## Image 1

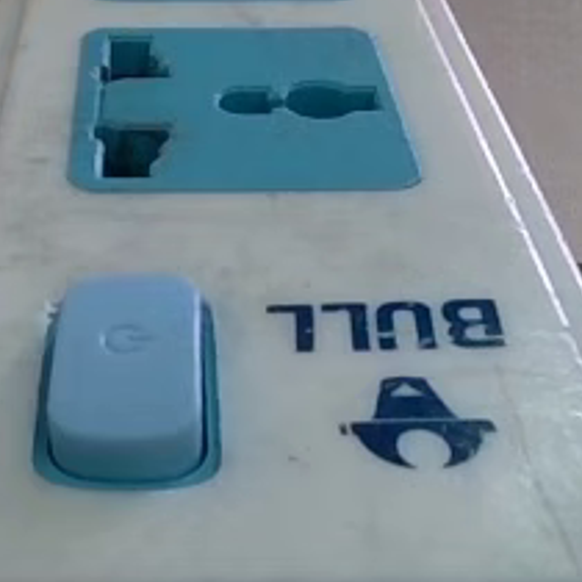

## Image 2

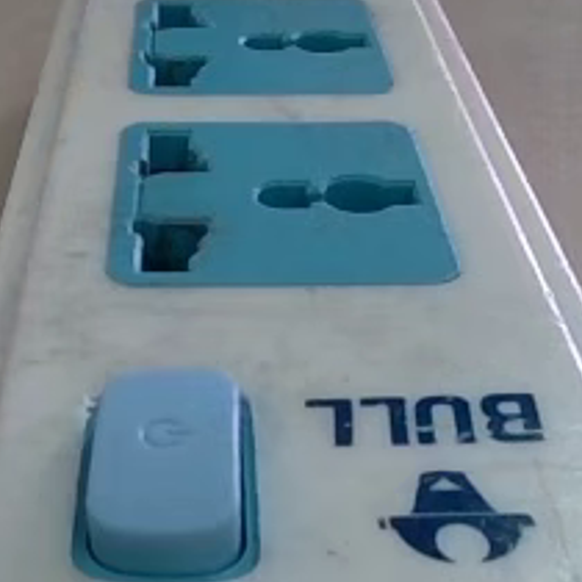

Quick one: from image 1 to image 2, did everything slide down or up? down
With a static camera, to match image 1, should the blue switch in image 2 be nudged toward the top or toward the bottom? toward the top
